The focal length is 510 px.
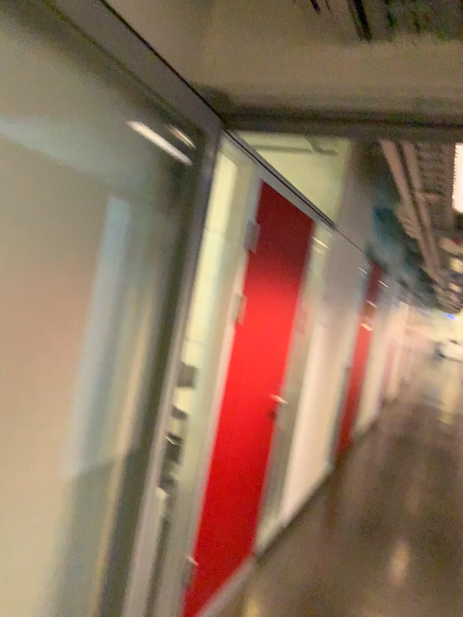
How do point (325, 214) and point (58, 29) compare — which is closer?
point (58, 29)

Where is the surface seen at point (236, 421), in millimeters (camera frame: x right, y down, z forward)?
(29, 615, 2629)

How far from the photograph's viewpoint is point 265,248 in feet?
8.33

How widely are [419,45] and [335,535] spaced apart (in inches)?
126

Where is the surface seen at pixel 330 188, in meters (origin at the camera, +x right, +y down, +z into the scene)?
(0.71, -0.81, 3.64)

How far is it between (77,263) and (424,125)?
95 centimetres

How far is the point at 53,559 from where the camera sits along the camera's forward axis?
137 centimetres

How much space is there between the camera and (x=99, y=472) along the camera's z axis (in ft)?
4.94

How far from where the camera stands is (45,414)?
1.21 metres

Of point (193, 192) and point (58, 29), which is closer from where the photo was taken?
point (58, 29)

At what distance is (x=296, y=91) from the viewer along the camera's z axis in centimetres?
136

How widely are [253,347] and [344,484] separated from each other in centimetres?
252

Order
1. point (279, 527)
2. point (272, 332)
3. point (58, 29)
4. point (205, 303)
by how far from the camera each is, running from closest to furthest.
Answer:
point (58, 29) → point (205, 303) → point (272, 332) → point (279, 527)

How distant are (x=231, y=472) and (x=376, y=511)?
197cm

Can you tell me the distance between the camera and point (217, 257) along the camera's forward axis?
81.1 inches

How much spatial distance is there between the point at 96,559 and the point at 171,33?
1.55 metres

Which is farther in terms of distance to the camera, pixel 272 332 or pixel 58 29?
pixel 272 332

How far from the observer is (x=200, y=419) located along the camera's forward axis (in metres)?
2.17

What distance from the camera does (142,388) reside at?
4.75ft

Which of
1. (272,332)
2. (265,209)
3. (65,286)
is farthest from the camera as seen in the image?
(272,332)

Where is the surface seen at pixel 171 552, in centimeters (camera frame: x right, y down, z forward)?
(-26, 108, 221)

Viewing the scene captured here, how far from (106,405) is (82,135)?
2.46 feet

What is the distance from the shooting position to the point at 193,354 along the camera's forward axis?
6.75ft
